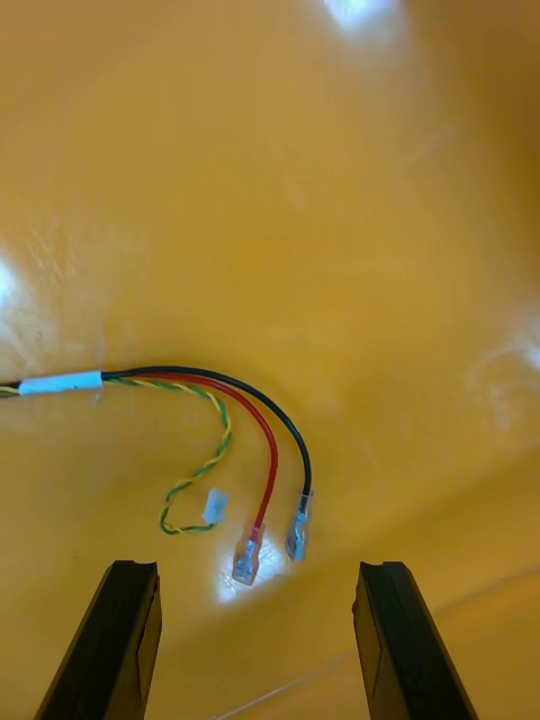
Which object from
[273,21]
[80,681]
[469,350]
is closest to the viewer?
[80,681]

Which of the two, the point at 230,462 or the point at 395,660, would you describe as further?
the point at 230,462

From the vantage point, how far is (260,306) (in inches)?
4.77

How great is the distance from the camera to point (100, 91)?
0.105 metres

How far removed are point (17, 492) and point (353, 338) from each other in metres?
0.114

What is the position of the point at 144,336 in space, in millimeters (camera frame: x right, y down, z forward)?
(-32, -6, 123)

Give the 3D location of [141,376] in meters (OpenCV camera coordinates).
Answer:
(-0.034, 0.005, 0.126)

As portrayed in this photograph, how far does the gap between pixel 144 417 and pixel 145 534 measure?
0.042m

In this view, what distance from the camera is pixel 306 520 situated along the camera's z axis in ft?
0.464

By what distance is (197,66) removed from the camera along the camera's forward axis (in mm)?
104

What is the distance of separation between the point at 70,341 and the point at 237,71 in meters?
0.082

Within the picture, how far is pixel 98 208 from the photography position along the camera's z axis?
11.3 centimetres

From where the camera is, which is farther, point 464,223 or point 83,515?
point 83,515

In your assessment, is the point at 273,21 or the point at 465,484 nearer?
the point at 273,21

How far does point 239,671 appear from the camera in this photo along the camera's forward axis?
161mm

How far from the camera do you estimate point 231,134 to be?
0.355 feet

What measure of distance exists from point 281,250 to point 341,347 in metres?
0.031

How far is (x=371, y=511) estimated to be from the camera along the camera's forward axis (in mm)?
141

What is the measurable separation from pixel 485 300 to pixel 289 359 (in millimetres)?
56

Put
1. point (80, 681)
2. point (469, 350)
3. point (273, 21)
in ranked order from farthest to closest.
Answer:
point (469, 350)
point (273, 21)
point (80, 681)

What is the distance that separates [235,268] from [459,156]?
0.063m

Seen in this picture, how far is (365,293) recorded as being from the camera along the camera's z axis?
4.73 inches

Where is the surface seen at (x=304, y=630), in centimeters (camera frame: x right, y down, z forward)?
(1.5, 9.6, 15.6)
